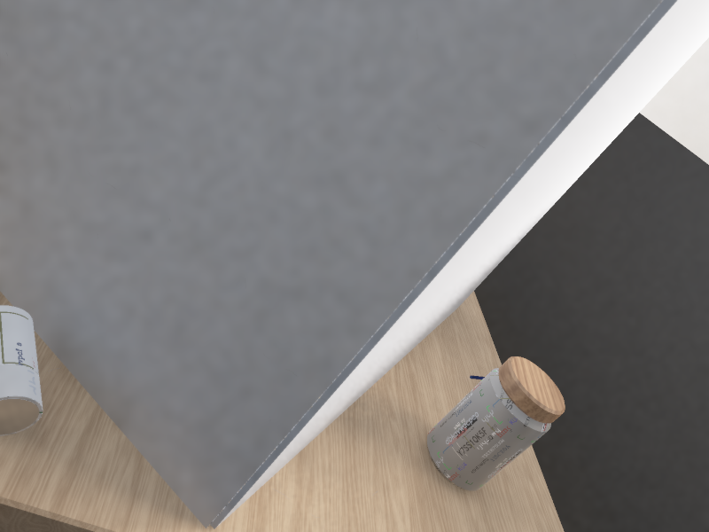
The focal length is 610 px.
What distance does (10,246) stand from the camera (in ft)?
1.189

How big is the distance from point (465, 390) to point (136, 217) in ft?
1.352

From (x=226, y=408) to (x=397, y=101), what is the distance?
0.177 m

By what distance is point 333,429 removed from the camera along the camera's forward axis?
460 mm

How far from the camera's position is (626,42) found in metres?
0.204

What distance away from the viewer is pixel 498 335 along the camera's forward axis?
1.024 meters

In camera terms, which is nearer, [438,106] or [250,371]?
[438,106]

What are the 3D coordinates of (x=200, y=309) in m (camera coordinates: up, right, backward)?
(-0.022, -0.078, -0.307)

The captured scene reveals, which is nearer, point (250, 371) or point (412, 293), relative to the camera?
point (412, 293)

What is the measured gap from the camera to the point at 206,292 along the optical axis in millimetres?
303

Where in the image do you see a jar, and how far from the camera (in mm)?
[494,423], 460 mm

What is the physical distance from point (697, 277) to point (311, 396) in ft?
2.063

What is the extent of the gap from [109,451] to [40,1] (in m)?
0.243

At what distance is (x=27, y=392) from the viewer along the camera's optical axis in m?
0.298

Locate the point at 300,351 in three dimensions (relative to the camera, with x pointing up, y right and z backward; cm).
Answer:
(-4.0, -2.5, -28.6)

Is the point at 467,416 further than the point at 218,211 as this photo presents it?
Yes

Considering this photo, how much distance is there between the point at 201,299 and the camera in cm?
30.6

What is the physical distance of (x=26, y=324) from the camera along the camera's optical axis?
0.329 metres
